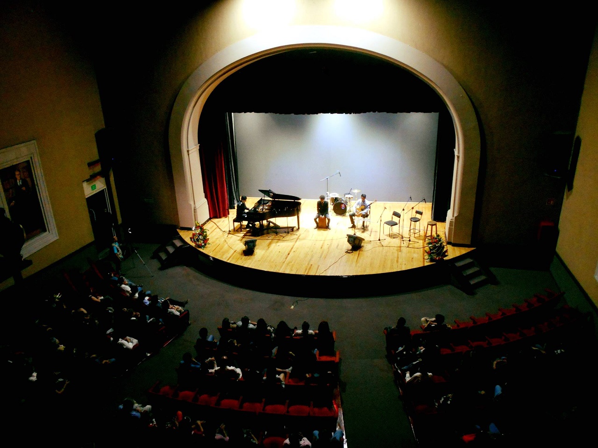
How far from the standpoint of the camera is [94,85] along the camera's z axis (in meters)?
11.1

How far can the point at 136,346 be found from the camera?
24.8 ft

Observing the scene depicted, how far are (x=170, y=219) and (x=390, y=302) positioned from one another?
6.50 metres

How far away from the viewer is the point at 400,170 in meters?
13.6

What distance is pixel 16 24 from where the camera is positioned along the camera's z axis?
8594 mm

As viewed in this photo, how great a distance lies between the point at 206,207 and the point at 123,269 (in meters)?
2.90

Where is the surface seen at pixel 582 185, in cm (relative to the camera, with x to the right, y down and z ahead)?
(568, -76, 877)

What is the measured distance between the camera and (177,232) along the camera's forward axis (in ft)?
39.9

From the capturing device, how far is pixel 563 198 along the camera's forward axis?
386 inches

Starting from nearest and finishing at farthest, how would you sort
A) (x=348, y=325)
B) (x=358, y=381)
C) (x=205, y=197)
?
1. (x=358, y=381)
2. (x=348, y=325)
3. (x=205, y=197)

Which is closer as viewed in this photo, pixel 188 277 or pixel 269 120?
pixel 188 277

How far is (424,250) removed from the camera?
35.3ft

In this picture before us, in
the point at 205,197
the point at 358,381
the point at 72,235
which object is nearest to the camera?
the point at 358,381

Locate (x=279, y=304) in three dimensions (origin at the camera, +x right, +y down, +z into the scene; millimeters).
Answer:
(-434, 1750, 9570)

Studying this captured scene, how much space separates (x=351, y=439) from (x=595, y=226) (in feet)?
19.5

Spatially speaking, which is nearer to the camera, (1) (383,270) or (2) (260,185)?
(1) (383,270)

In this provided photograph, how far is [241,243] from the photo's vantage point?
1151 centimetres

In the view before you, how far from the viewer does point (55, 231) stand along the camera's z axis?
9883 millimetres

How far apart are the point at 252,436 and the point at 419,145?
10.00 metres

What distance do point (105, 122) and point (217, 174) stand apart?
10.8 ft

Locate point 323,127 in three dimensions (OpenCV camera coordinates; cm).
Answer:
(75, -301, 1368)

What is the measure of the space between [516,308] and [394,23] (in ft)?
20.8
